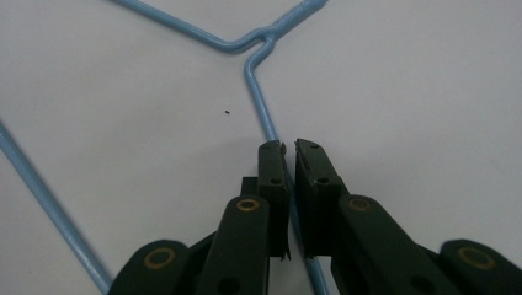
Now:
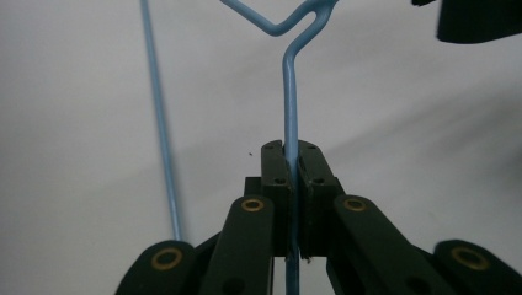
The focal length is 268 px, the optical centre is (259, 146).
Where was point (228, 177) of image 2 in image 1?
[200, 154]
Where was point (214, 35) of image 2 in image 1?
out of view
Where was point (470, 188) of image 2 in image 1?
out of view
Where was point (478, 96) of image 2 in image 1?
out of view
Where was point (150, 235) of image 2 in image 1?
[106, 252]
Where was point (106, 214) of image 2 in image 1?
[38, 234]
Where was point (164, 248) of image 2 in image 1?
on the gripper
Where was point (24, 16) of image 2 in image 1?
out of view
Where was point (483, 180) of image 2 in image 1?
out of view
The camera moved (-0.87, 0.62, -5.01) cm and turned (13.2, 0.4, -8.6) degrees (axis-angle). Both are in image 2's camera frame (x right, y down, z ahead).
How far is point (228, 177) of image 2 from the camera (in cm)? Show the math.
Match in image 1: (200, 154)
Lens distortion: small
Corrected for the turn = (200, 154) rotated by (-13.2, -0.4, 8.6) degrees = (191, 208)
Parallax in x = 191 - 228 = -37 px
Pixels from centre = 191 - 259 = -68 px
Depth = (focal length * move right - pixels from centre * move ahead) / parallax = (268 * (-0.87) - (-68) * (-5.01)) / (-37) = (-233.16 - 340.68) / (-37) = -573.84 / (-37) = 15.5 cm
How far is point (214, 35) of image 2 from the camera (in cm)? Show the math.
Match in image 1: out of view, so can't triangulate
Depth ~ 20.0 cm
